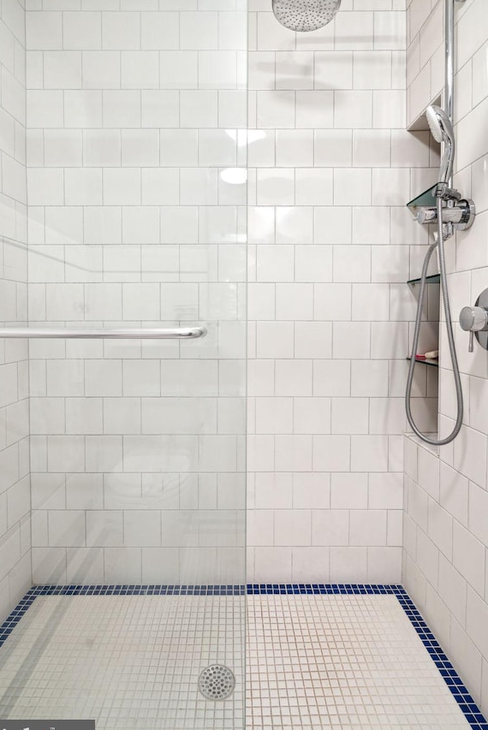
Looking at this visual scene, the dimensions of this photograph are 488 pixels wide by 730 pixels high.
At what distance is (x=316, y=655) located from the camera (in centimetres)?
157

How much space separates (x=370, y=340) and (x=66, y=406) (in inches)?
53.2

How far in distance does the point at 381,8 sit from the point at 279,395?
5.41 feet

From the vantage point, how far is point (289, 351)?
1.95 meters

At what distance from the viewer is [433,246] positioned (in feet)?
5.15

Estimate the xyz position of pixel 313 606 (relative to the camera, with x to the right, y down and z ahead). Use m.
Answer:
(0.27, 0.95, 1.85)

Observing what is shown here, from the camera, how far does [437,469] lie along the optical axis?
167 cm

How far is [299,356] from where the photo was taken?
1956 mm

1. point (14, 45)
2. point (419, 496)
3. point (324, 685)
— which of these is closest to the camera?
point (14, 45)

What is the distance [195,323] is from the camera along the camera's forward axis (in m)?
1.00

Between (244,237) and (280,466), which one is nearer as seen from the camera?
(244,237)

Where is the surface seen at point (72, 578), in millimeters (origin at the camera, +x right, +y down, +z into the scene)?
(-372, 462, 1000)

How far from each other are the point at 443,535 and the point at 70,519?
1257 millimetres

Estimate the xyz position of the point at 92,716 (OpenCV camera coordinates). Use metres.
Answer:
(-0.31, 0.72, 0.95)

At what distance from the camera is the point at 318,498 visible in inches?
78.3

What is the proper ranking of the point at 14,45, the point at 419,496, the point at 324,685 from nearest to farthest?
the point at 14,45 < the point at 324,685 < the point at 419,496

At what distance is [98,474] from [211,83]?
0.88 m

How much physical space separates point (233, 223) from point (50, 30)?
21.5 inches

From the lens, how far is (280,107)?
1877mm

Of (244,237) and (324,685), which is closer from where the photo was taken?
(244,237)

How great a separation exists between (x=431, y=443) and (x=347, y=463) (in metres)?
0.50

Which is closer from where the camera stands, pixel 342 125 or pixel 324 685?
pixel 324 685

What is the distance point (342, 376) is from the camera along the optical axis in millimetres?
1967
